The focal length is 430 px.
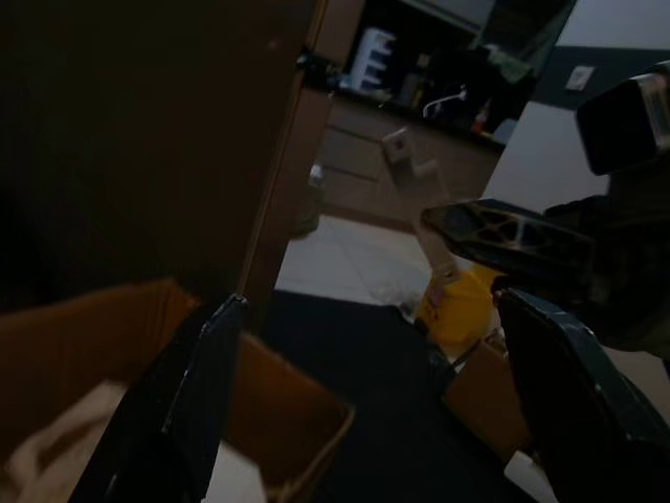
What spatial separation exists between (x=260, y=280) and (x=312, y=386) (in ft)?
0.82

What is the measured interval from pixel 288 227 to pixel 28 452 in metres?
0.42

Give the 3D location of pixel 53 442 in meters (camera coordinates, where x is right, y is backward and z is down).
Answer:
(-0.244, -0.357, 0.166)

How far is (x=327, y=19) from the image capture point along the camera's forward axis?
1.874 ft

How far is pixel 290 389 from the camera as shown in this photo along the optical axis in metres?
0.52

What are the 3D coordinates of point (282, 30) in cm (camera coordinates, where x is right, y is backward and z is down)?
(-7.9, -56.1, -28.3)

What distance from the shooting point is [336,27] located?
22.80 inches

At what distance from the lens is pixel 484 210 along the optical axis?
16.3 cm

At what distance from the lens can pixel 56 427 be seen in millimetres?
363

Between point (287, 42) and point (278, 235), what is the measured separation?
0.909 feet

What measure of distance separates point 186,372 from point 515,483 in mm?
1272

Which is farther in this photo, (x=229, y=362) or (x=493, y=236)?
(x=493, y=236)

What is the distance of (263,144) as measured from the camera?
614 mm

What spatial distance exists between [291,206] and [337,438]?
363 mm

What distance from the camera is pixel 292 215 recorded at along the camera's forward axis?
26.31 inches

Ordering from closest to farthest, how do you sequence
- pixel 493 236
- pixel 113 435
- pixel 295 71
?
pixel 113 435 < pixel 493 236 < pixel 295 71

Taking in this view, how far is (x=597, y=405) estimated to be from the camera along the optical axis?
70 mm

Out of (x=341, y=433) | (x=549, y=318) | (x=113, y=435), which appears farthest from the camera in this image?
(x=341, y=433)

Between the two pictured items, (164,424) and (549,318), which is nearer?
(164,424)

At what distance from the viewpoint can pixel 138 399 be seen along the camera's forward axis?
0.07m

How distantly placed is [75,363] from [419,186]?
18.66 inches

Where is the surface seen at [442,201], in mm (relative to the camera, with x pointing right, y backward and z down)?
(42, -178, -18)

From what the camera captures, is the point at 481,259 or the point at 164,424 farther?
the point at 481,259
